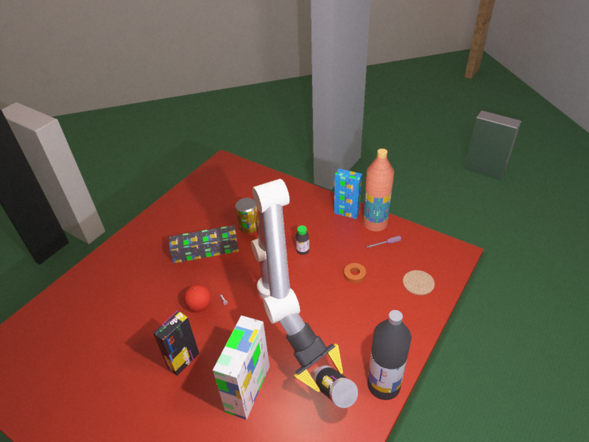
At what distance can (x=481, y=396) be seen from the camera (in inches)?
85.46

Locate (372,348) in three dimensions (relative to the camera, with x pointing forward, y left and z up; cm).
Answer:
(118.1, -18.8, -30.5)

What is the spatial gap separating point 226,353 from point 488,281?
6.252 feet

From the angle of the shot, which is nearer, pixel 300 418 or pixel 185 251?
pixel 300 418

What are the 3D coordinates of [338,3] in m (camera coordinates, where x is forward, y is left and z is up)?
(2.448, -0.218, 1.084)

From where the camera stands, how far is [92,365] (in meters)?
1.391

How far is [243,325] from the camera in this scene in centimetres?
121.3

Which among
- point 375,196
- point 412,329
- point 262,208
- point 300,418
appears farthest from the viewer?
point 375,196

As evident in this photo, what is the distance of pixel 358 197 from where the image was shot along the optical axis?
5.630 ft

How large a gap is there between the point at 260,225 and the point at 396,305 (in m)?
0.518

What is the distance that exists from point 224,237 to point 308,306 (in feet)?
1.227

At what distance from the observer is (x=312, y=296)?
1538 millimetres

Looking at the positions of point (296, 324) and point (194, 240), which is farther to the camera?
point (194, 240)

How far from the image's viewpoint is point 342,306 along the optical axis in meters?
1.506

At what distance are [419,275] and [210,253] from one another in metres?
0.695

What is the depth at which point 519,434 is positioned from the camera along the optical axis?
2.046 meters

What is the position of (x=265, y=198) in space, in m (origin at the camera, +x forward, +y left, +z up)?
(1.149, 0.068, 0.052)

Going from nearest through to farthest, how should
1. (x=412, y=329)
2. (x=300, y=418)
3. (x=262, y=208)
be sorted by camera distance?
(x=262, y=208)
(x=300, y=418)
(x=412, y=329)

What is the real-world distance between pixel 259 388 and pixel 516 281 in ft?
6.024

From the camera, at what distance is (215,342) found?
1.430 metres

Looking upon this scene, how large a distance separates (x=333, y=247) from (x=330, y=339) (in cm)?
36.6

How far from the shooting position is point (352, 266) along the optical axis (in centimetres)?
159.6
